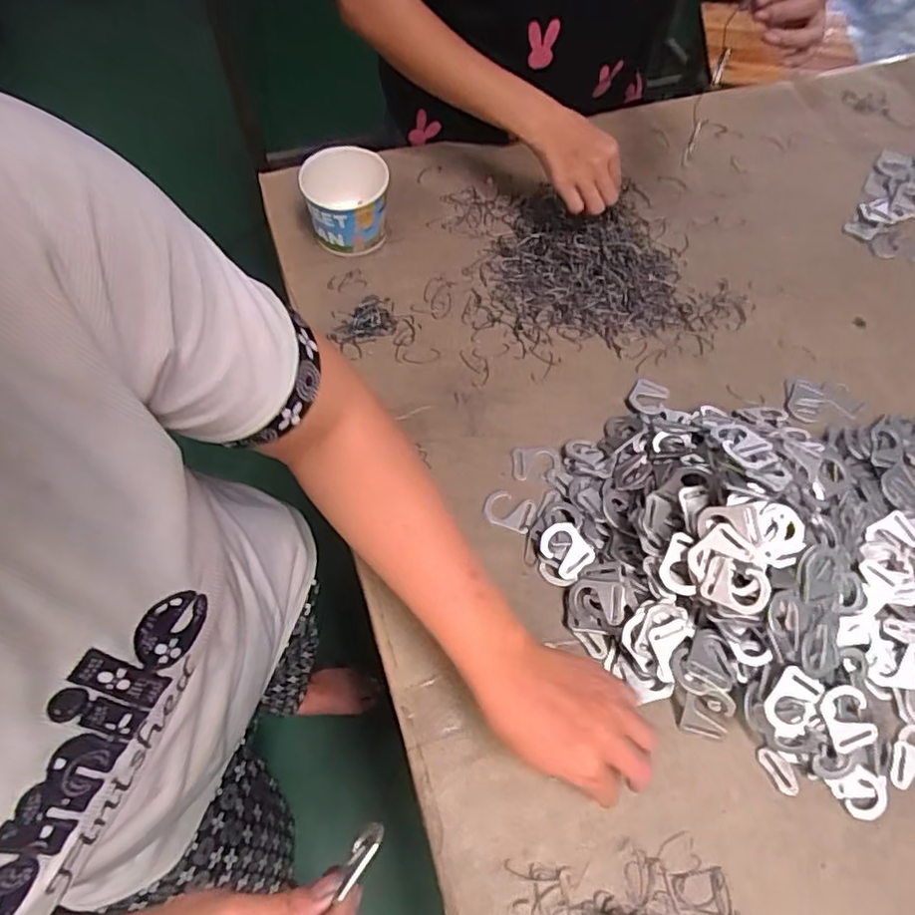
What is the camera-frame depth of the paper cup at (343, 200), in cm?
67.5
